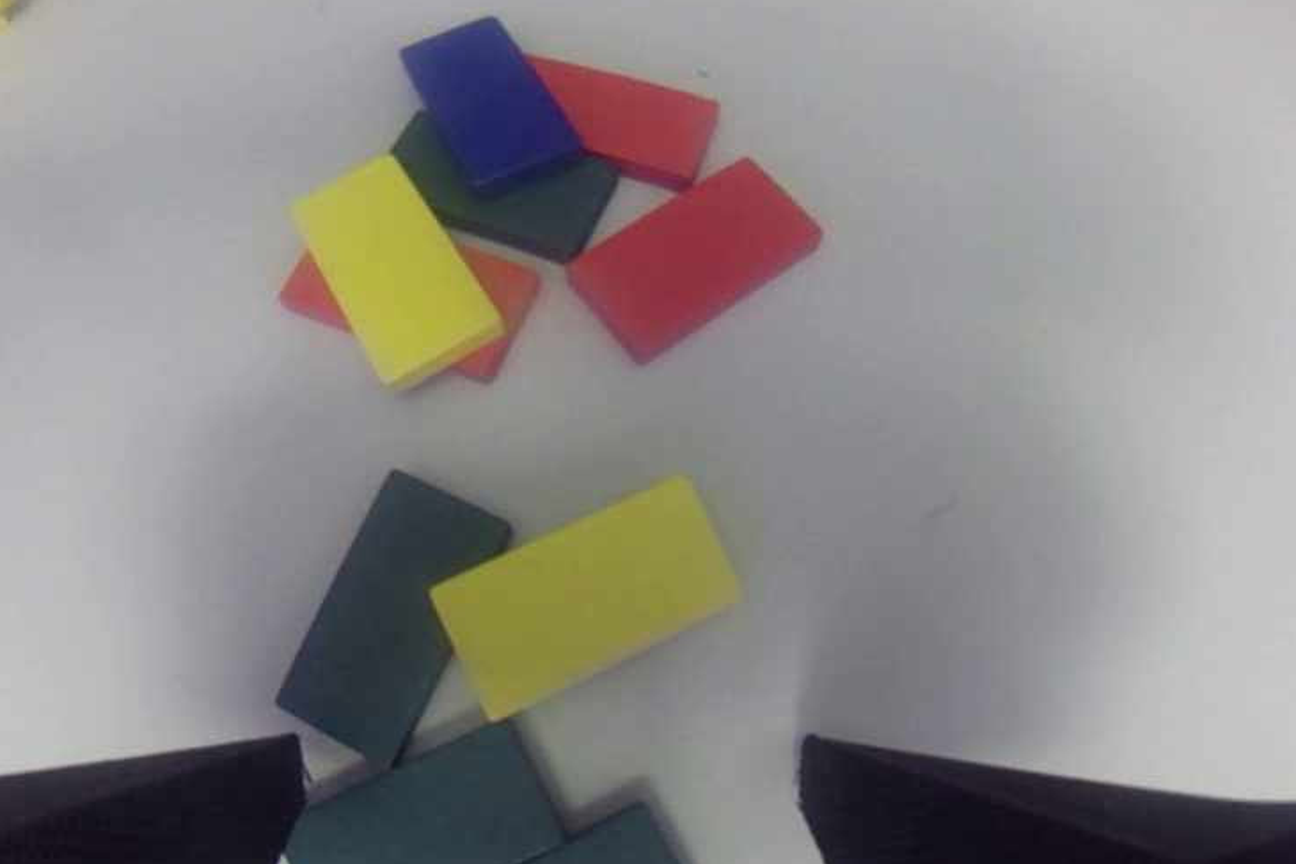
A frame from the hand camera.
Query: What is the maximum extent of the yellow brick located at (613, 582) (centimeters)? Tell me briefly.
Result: The real-world length of the yellow brick located at (613, 582) comes to approximately 4.2cm.
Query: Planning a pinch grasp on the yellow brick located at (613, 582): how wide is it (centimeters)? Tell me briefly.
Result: In reality, the yellow brick located at (613, 582) is 2.1cm wide.
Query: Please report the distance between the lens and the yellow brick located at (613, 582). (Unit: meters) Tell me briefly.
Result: Along the camera's viewing axis, the yellow brick located at (613, 582) is 0.119m out.
